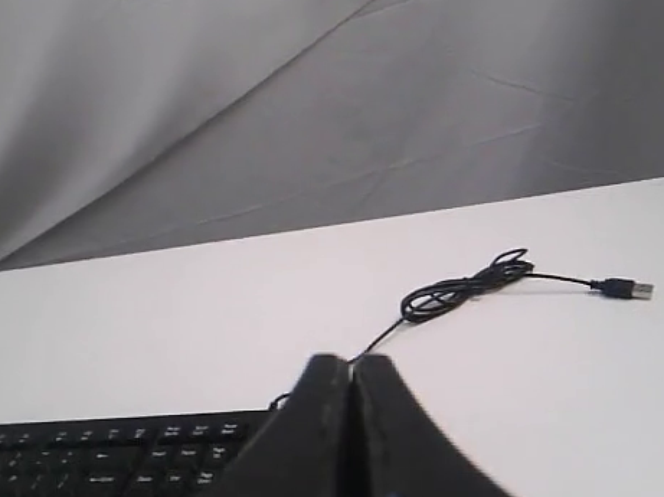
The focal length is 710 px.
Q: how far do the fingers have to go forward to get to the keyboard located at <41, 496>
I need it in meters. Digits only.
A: 0.239
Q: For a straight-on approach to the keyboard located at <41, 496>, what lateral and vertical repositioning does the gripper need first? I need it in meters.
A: 0.172 left, then 0.208 down
